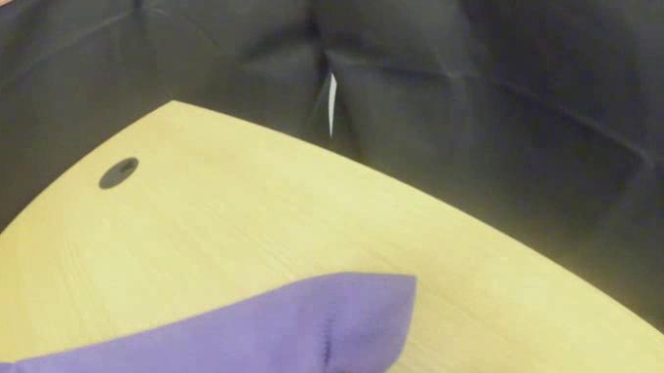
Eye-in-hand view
Q: Compare the depth of the surface at 473,315 and the surface at 558,226. Which is farther?
A: the surface at 558,226
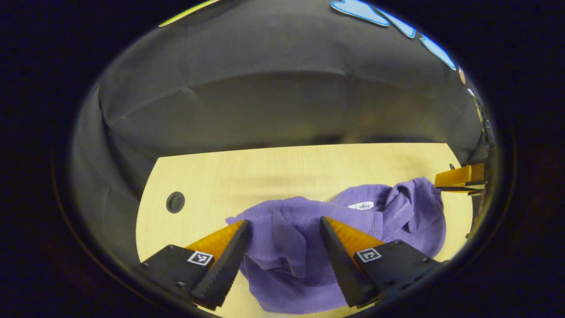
Q: Compare the depth of the pale wooden table at 248,172 and the surface at 380,203. Which is farther?
A: the pale wooden table at 248,172
